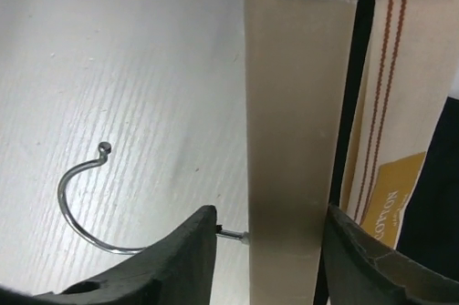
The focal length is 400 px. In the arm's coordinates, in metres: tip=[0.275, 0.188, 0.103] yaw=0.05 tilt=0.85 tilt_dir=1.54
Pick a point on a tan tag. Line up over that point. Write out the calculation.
Tan tag: pixel (398, 173)
Where the gripper would land: (267, 212)
Error right in the image: about 0.045 m
Error up in the image: about 0.016 m
Image right, in the arm's axes = (cos(yaw), sin(yaw)) = (cos(0.05), sin(0.05)) = (0.999, 0.050)
Image up, in the arm's axes = (-sin(yaw), cos(yaw)) = (-0.050, 0.999)
Move = error right * image right + error up * image up = 0.045 * (0.999, 0.050) + 0.016 * (-0.050, 0.999) = (0.044, 0.018) m
Goal = tip + move = (0.275, 0.188) + (0.044, 0.018) = (0.319, 0.206) m
Distance to move = sqrt(0.044^2 + 0.018^2) = 0.048 m
Already lined up (within 0.02 m)? 0.048 >= 0.02, so no
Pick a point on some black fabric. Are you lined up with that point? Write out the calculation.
Black fabric: pixel (443, 238)
Where the gripper would land: (267, 212)
Error right in the image: about 0.123 m
Error up in the image: about -0.033 m
Image right, in the arm's axes = (cos(yaw), sin(yaw)) = (cos(0.05), sin(0.05)) = (0.999, 0.050)
Image up, in the arm's axes = (-sin(yaw), cos(yaw)) = (-0.050, 0.999)
Move = error right * image right + error up * image up = 0.123 * (0.999, 0.050) + (-0.033) * (-0.050, 0.999) = (0.125, -0.027) m
Goal = tip + move = (0.275, 0.188) + (0.125, -0.027) = (0.400, 0.161) m
Distance to move = sqrt(0.125^2 + (-0.027)^2) = 0.128 m
Lined up (within 0.02 m)? 0.128 >= 0.02, so no
